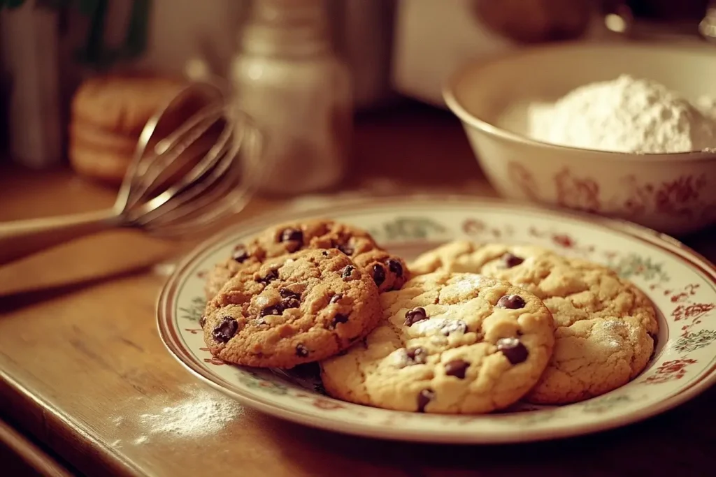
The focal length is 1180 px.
Q: Report the depth value at the chocolate chip cookie @ x=576, y=311. [cm] Answer in JSON.
A: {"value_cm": 43.4}
